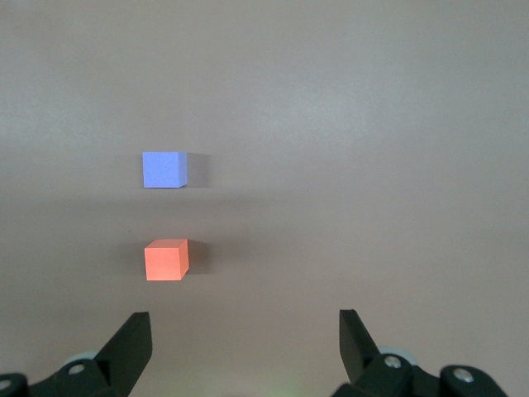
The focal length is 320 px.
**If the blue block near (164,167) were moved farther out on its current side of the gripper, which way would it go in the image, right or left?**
left

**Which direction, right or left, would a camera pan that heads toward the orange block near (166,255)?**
left

